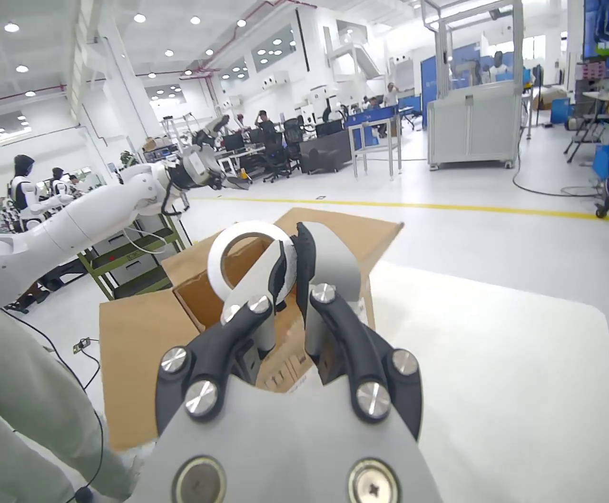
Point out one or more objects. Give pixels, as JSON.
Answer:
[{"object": "white ring", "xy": [247, 230]}]

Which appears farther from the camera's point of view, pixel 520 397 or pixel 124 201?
pixel 124 201

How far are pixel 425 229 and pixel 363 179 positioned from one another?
1.711 metres

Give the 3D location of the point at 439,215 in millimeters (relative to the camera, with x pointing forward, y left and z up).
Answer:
(1956, -1260, 253)

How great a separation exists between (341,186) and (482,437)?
3230mm

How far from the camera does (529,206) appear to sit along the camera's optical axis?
170.3 centimetres

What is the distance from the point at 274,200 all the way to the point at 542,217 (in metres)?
2.898

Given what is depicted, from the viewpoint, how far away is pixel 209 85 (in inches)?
238.74

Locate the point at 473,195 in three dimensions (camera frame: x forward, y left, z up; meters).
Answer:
(2.093, -1.706, 0.469)

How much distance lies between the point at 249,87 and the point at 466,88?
537.4 cm

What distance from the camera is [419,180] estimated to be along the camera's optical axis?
107.19 inches

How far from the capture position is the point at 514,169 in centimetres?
234.8

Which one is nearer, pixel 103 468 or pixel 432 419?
pixel 432 419

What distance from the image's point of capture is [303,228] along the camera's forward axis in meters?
0.128

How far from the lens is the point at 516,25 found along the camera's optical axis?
70.87 inches

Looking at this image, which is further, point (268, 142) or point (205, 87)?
point (205, 87)

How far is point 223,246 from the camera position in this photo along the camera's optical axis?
14.8 cm

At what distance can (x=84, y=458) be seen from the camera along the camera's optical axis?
1.985 feet
